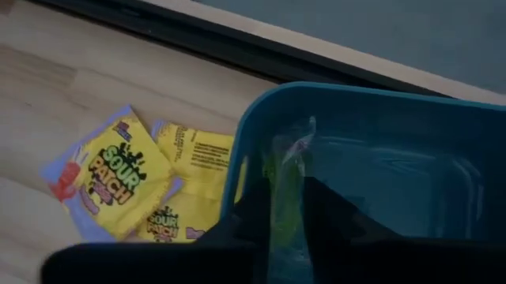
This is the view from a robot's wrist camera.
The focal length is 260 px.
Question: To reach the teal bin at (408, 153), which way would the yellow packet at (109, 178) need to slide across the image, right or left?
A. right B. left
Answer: A

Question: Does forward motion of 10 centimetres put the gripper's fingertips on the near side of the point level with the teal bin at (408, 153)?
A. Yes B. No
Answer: B

